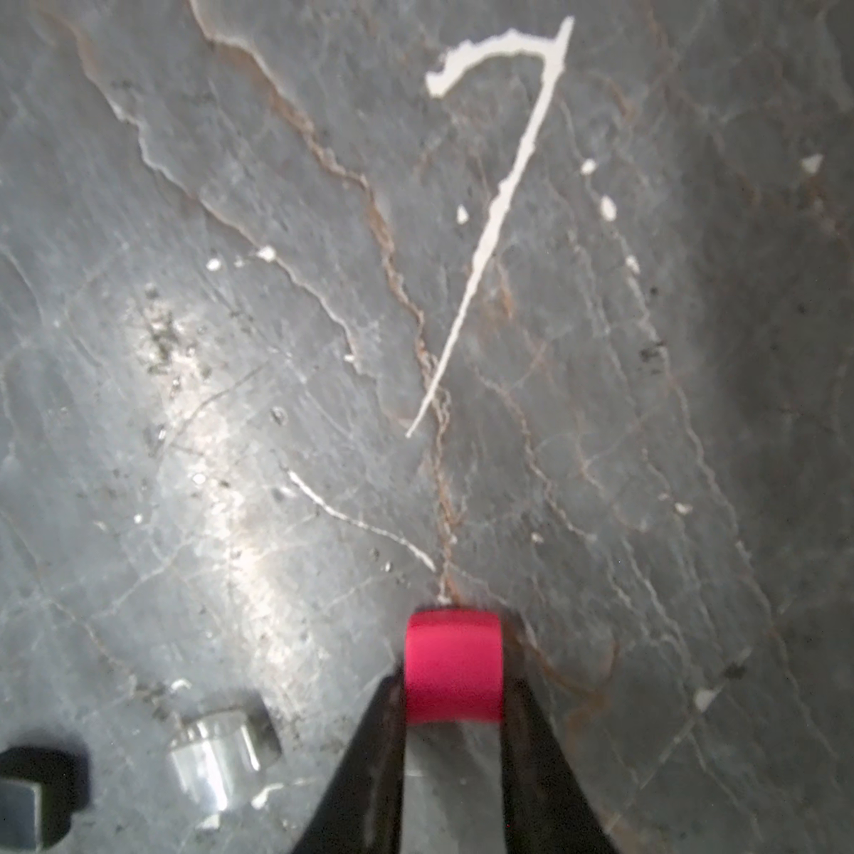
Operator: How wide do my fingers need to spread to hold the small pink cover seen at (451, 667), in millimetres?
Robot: 18 millimetres
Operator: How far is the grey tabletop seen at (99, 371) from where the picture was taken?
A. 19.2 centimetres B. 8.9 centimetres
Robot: B
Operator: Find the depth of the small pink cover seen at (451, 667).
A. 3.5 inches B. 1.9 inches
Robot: A
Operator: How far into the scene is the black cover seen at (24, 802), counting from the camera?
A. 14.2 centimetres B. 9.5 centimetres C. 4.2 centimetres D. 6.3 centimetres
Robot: B
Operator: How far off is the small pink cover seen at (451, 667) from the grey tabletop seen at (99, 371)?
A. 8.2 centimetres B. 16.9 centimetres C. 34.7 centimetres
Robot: A
